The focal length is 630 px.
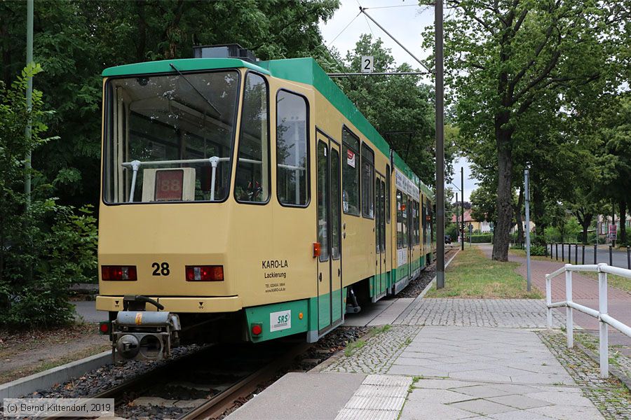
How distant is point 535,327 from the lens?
10141 mm

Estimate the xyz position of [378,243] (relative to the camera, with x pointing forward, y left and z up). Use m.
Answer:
(11.82, -1.18, -0.62)

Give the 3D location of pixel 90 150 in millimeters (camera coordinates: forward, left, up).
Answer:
(14477, 5135, 1370)

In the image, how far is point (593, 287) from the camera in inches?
673

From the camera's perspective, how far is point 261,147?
21.4 ft

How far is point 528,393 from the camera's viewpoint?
219 inches

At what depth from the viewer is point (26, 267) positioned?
9586 mm

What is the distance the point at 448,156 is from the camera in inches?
1855

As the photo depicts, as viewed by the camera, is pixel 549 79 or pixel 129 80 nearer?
pixel 129 80

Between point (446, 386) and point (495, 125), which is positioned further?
point (495, 125)

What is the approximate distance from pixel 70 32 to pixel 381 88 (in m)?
23.1

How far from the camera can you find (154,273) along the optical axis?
6.13 metres

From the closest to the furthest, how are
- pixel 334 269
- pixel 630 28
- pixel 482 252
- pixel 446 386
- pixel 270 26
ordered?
pixel 446 386, pixel 334 269, pixel 270 26, pixel 630 28, pixel 482 252

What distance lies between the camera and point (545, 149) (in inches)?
1294

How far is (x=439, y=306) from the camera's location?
13414 millimetres

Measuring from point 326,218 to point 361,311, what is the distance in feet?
17.7

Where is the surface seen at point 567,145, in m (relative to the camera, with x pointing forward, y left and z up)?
(31.44, -12.51, 3.22)

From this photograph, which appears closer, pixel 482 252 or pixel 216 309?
pixel 216 309

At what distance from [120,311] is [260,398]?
5.50ft

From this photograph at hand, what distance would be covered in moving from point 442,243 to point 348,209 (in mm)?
8519

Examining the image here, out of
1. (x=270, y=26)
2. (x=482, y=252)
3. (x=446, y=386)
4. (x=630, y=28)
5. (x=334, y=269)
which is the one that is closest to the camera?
(x=446, y=386)

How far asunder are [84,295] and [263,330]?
1095cm

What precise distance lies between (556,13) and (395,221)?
14.3 metres
